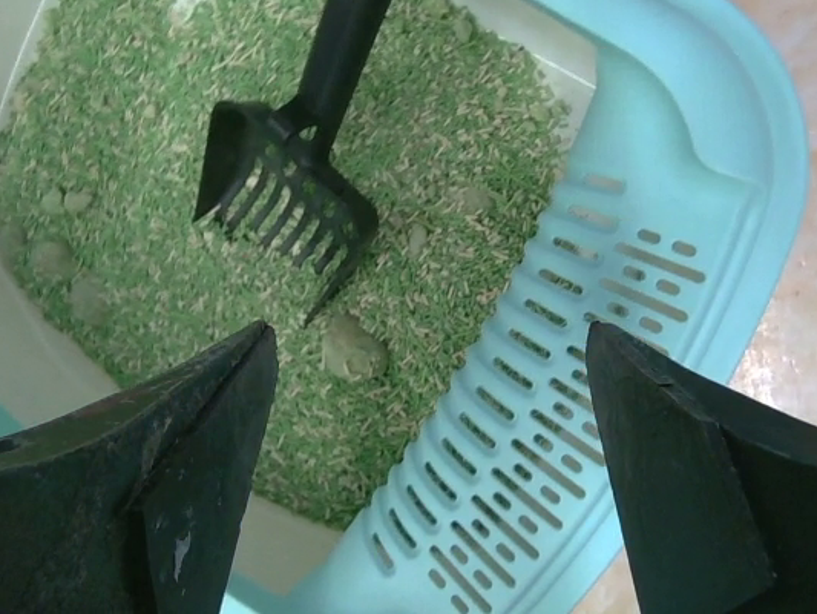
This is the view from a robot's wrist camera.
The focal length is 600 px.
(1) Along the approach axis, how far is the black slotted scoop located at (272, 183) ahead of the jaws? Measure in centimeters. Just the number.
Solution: 17.0
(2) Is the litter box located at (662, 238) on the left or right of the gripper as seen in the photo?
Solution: right
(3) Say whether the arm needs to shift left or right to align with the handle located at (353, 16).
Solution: left
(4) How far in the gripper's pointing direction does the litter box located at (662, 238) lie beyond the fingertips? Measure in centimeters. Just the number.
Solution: 5.5
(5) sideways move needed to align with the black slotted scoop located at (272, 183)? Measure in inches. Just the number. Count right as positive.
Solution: -3.9
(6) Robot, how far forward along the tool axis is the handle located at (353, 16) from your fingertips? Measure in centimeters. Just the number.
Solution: 12.7
